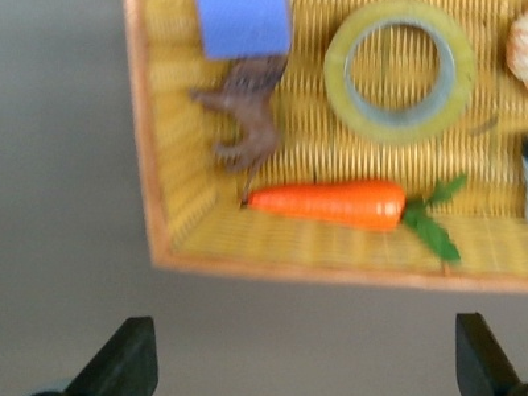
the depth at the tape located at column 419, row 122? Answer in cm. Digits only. 39.6
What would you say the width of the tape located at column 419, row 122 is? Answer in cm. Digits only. 11.1
